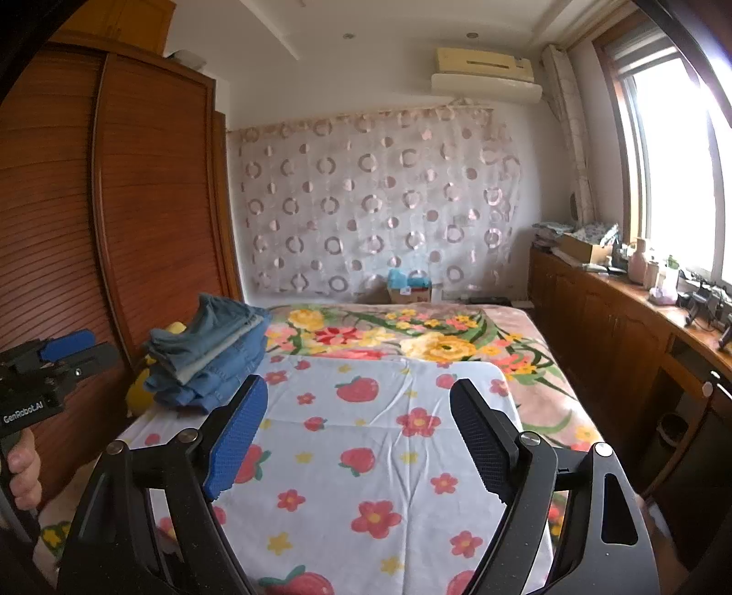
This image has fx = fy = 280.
> What depth would a depth sensor at the camera report for the bed near column 366, row 457? Use meters. Return JSON.
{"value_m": 0.35}
